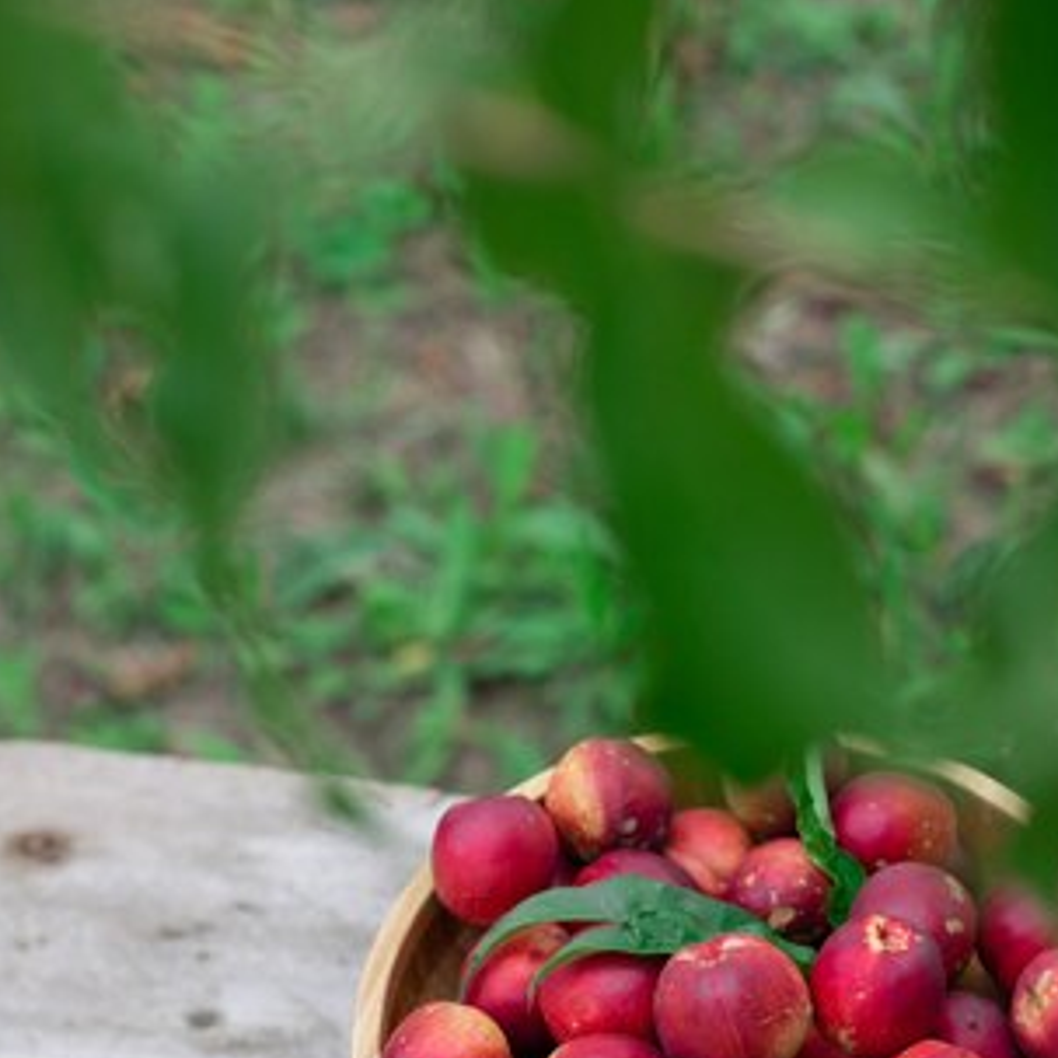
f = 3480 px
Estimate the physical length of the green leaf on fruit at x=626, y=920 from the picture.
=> ~100mm
